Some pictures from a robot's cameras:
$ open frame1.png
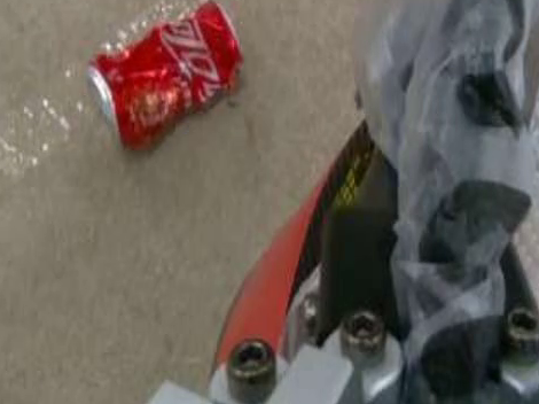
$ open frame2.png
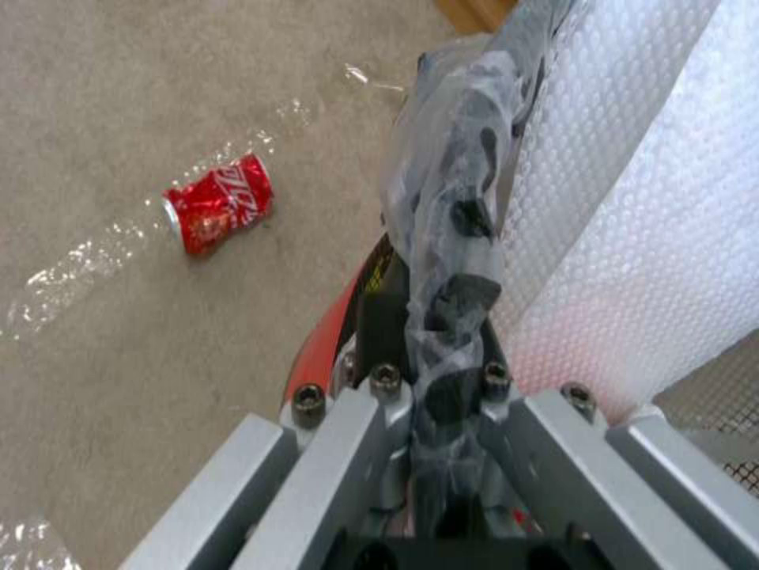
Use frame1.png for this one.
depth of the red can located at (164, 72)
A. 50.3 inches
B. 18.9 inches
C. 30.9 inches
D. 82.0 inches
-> B. 18.9 inches
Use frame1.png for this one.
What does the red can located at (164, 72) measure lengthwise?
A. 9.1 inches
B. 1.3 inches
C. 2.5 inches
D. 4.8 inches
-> D. 4.8 inches
